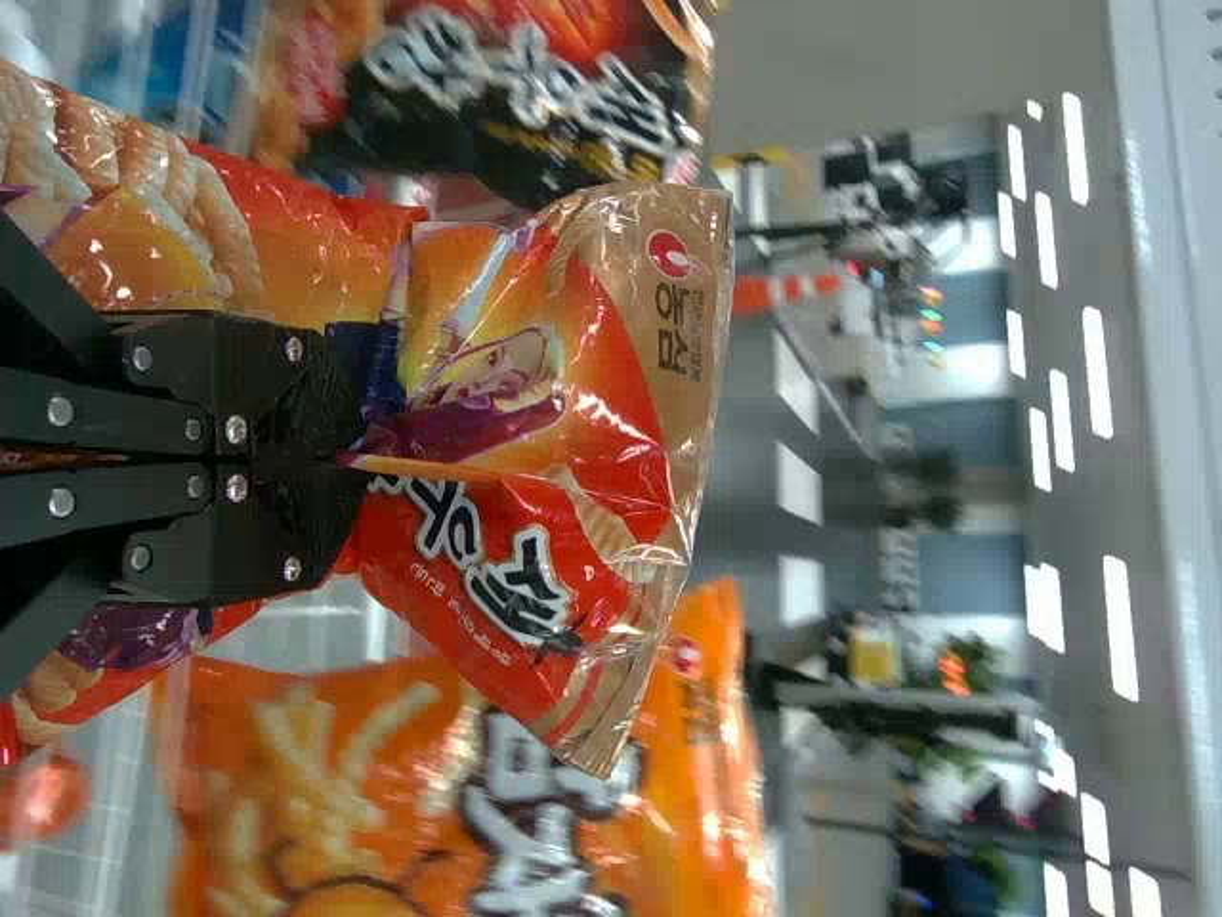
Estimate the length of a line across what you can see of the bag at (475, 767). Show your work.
Real size ≈ 22.5 cm
Edge pixels: (172, 787), (753, 749)
Size in pixels = √((753 − 172)² + (787 − 749)²) = 582 px
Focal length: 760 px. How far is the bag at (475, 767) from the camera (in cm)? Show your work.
Depth = focal length × real size / size in pixels = 760 × 22.5 / 582 = 29.4 cm
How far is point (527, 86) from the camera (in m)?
0.331
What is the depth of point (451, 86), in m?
0.327
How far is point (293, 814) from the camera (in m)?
0.269
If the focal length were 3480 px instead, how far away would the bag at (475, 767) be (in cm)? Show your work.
Depth = focal length × real size / size in pixels = 3480 × 22.5 / 582 = 134.5 cm
